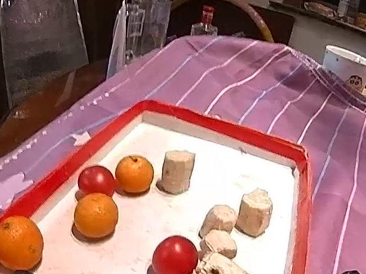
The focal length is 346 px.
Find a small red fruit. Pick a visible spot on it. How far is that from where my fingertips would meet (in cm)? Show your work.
Where the fingertips would meet: at (186, 262), depth ≈ 13.1 cm
Small red fruit: at (96, 180), depth ≈ 27.6 cm
Forward = object depth - fingertip depth = 27.6 - 13.1 = 14.5 cm
Right of the fingertips ≈ -7.4 cm
Down from the fingertips ≈ -2.8 cm
Straight-line distance = sqrt(forward^2 + right^2 + down^2) = sqrt(14.5^2 + (-7.4)^2 + (-2.8)^2) = 16.5 cm
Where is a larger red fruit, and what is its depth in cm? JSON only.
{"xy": [175, 260], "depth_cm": 21.9}
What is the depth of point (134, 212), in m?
0.29
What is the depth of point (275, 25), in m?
1.66
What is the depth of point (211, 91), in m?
0.48
